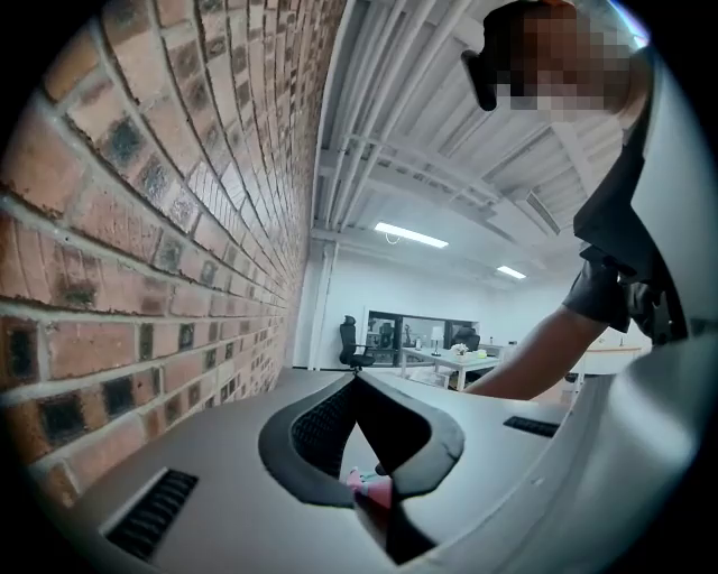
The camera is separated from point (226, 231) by 0.30 m.
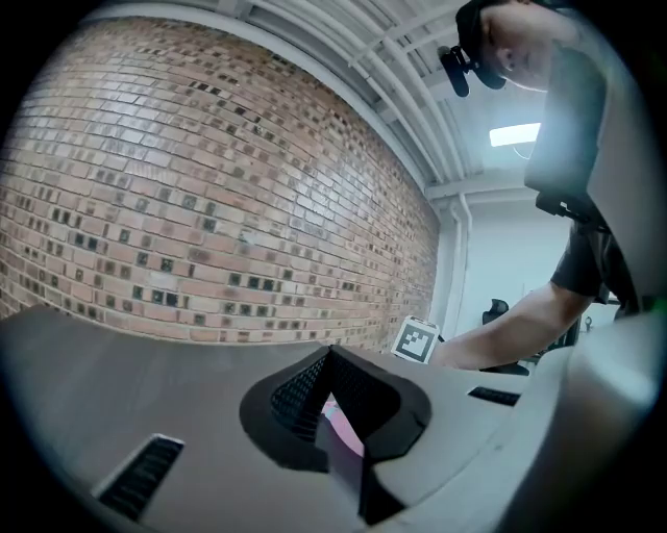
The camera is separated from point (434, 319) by 2.10 m.
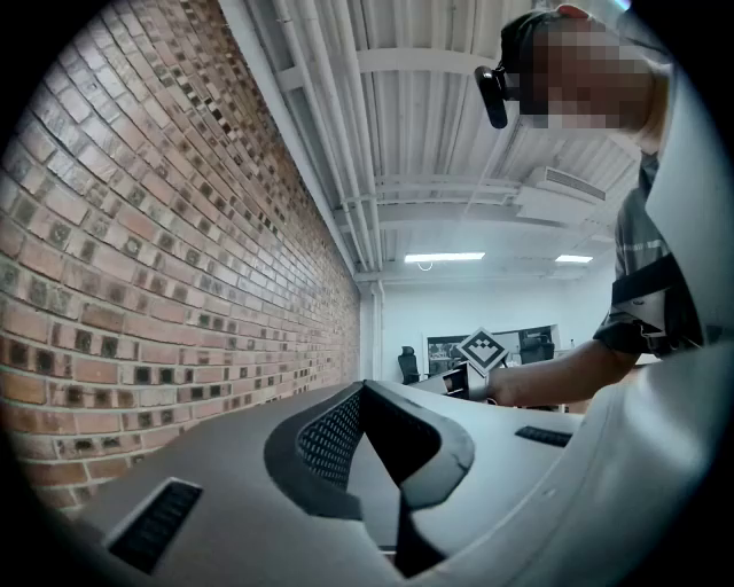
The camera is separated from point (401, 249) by 3.26 m.
